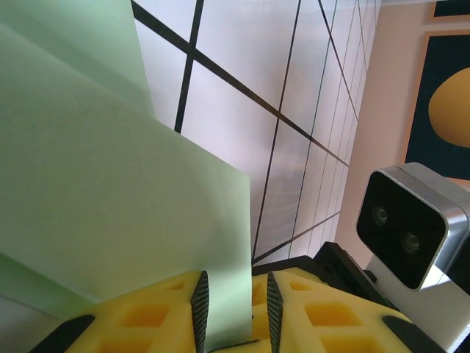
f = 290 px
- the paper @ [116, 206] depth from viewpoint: 7.2 cm
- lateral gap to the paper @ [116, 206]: left 3.1 cm
